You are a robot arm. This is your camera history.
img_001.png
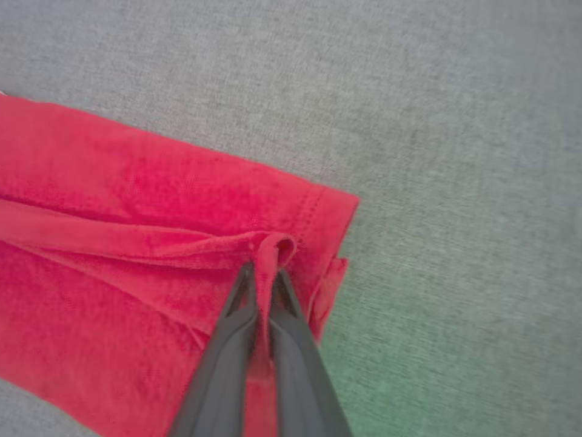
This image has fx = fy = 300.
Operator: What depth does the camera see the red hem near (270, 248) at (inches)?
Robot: ~3.8 in
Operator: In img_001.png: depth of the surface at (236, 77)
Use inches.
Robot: ~5.4 in
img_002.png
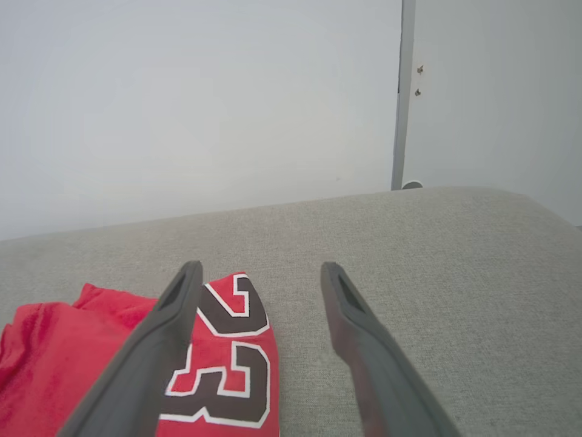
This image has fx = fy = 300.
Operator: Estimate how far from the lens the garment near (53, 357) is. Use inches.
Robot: ~7.4 in
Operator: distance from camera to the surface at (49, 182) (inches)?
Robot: ~23.2 in
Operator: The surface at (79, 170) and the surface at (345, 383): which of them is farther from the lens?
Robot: The surface at (79, 170)
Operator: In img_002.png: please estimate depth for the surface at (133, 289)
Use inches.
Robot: ~11.7 in
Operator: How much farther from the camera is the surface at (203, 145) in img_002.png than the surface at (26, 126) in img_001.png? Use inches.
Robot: 17.7 in
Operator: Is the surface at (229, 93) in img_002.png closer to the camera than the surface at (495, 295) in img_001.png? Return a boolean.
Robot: False
